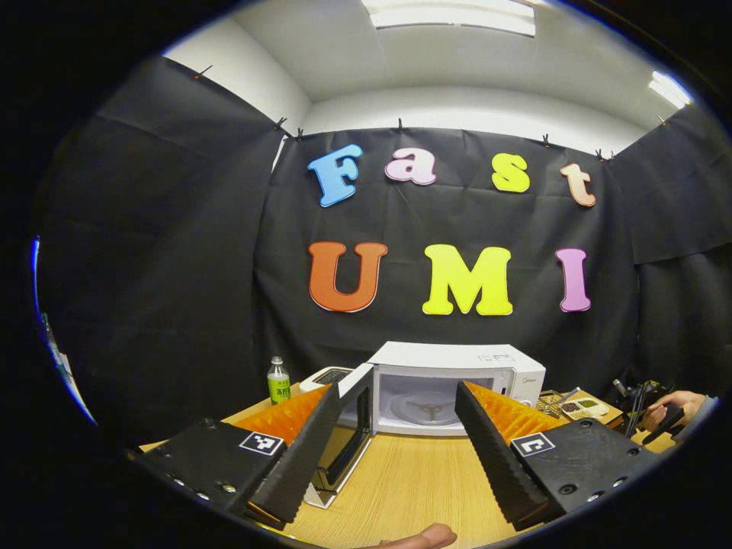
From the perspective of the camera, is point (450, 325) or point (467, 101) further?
point (467, 101)

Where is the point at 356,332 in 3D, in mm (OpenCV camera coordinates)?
(-39, 236, 862)

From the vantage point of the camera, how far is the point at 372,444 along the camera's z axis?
0.440 metres

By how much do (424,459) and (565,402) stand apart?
52.3 cm

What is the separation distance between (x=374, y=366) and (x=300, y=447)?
431 millimetres

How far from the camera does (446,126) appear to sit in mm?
1013

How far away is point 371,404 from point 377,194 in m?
0.871

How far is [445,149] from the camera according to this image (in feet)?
3.162

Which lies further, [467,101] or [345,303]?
[467,101]

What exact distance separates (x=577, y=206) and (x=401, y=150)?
0.863 metres

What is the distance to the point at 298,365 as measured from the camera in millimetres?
890

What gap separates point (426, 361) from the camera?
0.498 m

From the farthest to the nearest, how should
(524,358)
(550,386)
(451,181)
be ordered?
(451,181) → (550,386) → (524,358)

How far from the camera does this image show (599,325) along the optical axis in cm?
61.3

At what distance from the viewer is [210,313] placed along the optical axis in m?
0.748

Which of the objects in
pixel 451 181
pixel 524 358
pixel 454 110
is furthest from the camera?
pixel 454 110

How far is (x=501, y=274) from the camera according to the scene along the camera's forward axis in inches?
31.17

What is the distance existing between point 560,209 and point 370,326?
3.094 ft

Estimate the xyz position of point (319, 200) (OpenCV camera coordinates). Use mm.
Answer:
(-215, -368, 1017)

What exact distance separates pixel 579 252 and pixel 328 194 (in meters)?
1.091

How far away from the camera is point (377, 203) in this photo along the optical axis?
97.0 cm

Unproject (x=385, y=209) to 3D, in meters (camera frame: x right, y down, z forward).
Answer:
(0.073, -0.300, 0.955)

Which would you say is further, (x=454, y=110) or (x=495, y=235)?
(x=454, y=110)
